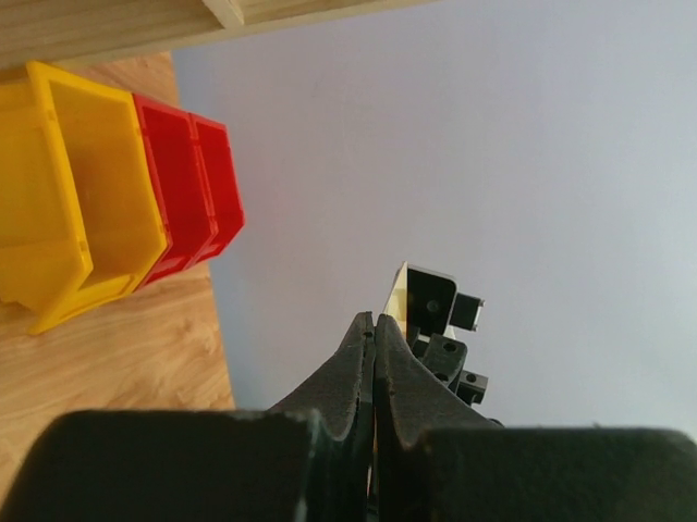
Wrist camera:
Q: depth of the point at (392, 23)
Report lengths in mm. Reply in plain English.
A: Measured from the camera, the point at (392, 23) is 737 millimeters away.
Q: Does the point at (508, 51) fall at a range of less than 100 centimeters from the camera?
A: Yes.
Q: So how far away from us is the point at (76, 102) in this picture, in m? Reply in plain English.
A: The point at (76, 102) lies at roughly 0.377 meters from the camera.
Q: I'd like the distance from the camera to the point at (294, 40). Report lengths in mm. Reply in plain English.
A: The point at (294, 40) has a depth from the camera of 754 millimeters.
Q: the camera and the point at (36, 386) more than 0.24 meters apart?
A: Yes.
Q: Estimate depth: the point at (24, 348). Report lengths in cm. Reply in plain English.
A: Relative to the camera, the point at (24, 348) sits at a depth of 36.9 centimeters.
